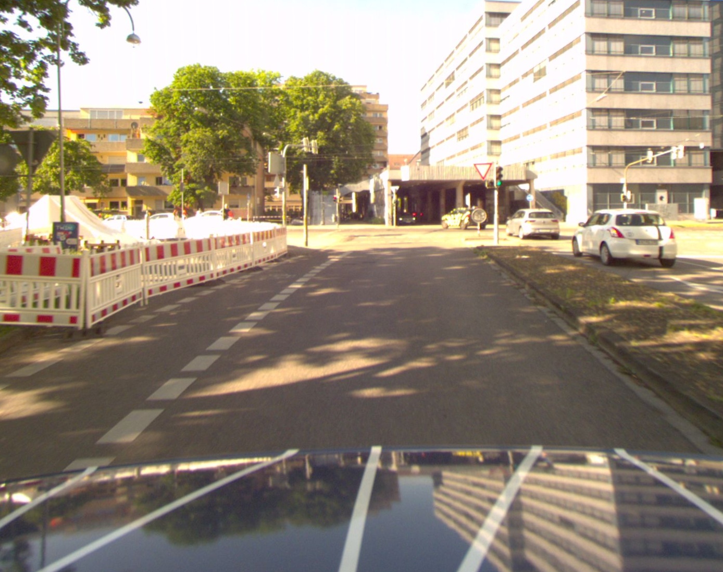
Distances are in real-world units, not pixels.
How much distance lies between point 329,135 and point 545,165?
28063mm

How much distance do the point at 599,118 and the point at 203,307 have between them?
1877 inches

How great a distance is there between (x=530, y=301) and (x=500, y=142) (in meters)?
64.6

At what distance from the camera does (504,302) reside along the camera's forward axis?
8367 millimetres

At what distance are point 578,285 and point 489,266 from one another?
4.35 meters

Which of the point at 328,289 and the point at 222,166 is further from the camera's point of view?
the point at 222,166

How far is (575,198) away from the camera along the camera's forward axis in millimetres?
47853

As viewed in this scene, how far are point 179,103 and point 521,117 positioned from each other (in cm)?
4233

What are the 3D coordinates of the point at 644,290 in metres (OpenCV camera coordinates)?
(5.57, 0.06, 9.29)

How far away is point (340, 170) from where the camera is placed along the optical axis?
65542 mm

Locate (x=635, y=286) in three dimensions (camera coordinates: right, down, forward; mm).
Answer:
(5679, -17, 9764)

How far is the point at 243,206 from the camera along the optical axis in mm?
57701

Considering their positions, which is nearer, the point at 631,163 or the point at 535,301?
the point at 535,301

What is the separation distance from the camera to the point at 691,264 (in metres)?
13.7

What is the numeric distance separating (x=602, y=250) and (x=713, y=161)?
2115 inches

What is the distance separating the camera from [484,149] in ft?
222

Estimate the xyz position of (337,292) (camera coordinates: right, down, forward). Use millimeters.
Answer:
(-476, 100, 9587)

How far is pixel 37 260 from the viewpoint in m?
7.95

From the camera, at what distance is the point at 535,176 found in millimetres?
48867

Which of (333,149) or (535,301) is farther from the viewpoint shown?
(333,149)

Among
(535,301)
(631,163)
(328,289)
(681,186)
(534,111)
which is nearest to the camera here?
(535,301)

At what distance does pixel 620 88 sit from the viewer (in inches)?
1740

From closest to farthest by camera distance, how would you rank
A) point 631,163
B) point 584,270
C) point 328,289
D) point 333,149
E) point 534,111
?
point 328,289
point 584,270
point 631,163
point 534,111
point 333,149
